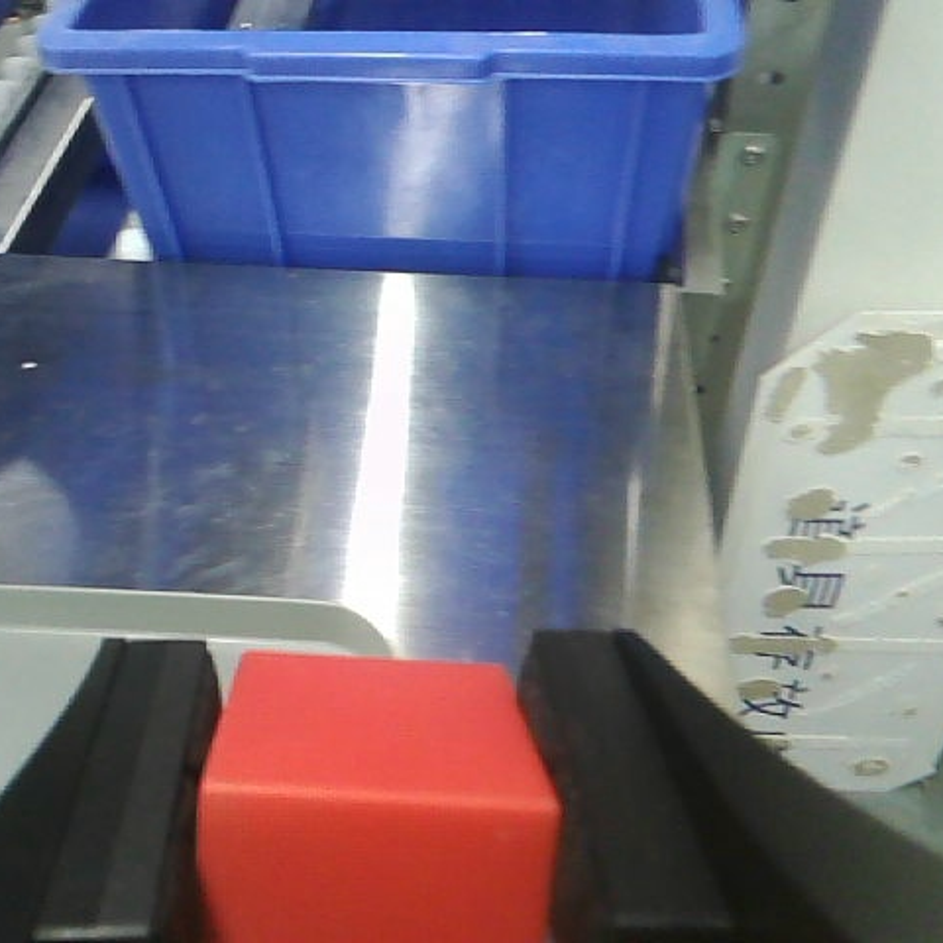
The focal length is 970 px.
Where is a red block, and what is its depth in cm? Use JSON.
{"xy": [378, 806], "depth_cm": 9.1}
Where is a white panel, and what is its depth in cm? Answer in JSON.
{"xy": [869, 531], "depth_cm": 91.0}
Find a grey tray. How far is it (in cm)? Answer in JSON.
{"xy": [34, 610], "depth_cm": 38.2}
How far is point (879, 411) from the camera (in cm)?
81.3
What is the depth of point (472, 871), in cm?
9.3
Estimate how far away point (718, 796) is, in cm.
8.0
